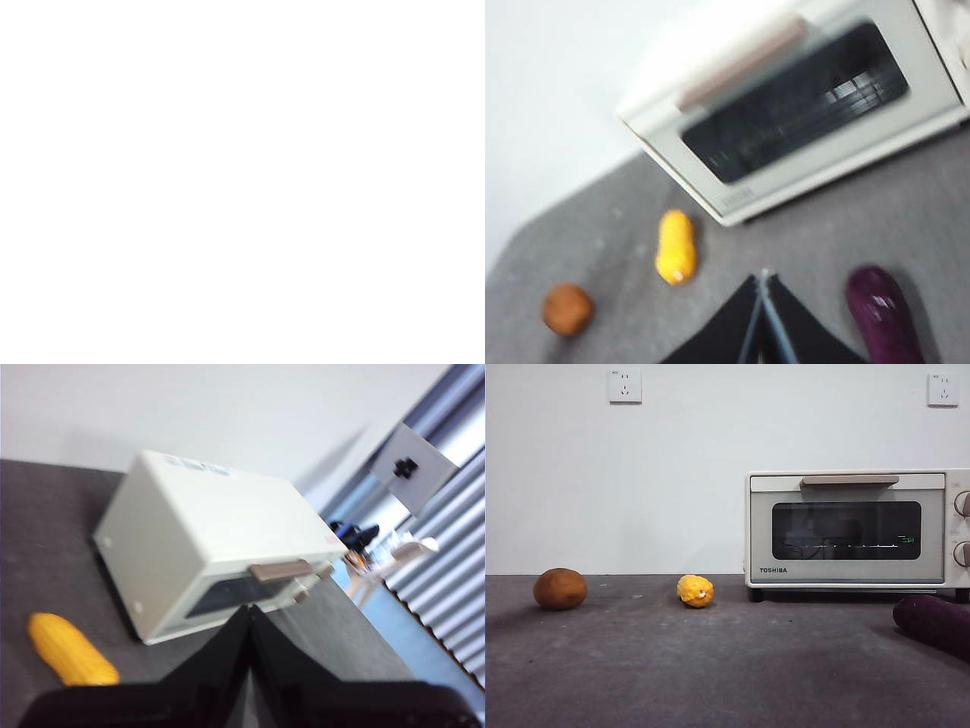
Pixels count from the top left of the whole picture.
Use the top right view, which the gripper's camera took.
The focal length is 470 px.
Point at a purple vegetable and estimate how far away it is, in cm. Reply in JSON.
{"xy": [885, 322], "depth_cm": 33.1}
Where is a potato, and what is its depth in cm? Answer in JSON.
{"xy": [568, 309], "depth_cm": 62.2}
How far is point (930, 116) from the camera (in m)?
0.44
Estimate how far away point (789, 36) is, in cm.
37.9
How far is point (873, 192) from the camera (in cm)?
48.3
